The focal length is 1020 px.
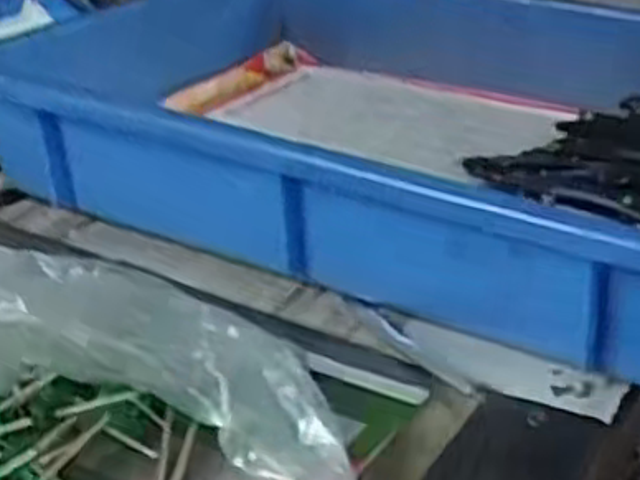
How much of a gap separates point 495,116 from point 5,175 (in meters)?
0.31

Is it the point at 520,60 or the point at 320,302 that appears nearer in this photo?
the point at 320,302

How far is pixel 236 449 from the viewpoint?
362 millimetres

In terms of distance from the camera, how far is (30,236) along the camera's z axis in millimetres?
578

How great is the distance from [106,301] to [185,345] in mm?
32

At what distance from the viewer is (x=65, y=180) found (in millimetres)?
582

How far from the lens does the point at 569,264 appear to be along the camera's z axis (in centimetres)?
39.0

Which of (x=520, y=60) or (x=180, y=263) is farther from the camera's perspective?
(x=520, y=60)

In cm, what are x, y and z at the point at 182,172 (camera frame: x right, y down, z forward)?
(-6.6, -3.3, 51.1)

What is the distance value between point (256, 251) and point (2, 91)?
0.549ft

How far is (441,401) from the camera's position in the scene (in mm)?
416

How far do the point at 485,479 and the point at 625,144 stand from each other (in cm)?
23.2

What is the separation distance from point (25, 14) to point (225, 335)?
47.1cm

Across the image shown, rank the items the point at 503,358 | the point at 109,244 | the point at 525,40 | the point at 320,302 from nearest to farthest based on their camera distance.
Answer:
the point at 503,358 → the point at 320,302 → the point at 109,244 → the point at 525,40

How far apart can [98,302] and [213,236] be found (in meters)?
0.16

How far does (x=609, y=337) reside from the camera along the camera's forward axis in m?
0.40

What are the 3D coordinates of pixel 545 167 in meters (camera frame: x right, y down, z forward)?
(0.116, -0.038, 0.522)

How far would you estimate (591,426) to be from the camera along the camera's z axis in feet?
1.25

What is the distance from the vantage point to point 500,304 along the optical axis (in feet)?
1.43

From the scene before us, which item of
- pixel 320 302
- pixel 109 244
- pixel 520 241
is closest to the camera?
pixel 520 241

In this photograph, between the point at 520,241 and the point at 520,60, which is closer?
the point at 520,241

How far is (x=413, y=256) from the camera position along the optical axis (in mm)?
449

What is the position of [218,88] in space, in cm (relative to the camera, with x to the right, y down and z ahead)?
(-7.2, -10.9, 75.5)
